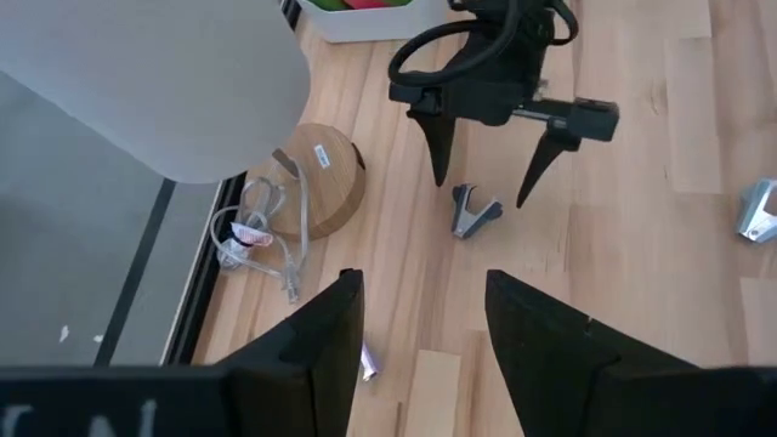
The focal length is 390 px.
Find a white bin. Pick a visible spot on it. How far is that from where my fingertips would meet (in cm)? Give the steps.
Where the fingertips would meet: at (428, 291), depth ≈ 11.0 cm
White bin: at (384, 23), depth ≈ 50.7 cm
Ahead = object depth − fingertip depth = 50.7 − 11.0 = 39.7 cm
Right of the fingertips ≈ -2.0 cm
Down from the fingertips ≈ -27.7 cm
Distance = √(ahead² + right² + down²) = √(39.7² + (-2.0)² + (-27.7)²) = 48.4 cm
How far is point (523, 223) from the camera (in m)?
0.40
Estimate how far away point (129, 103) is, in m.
0.22
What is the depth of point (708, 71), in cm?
41.6
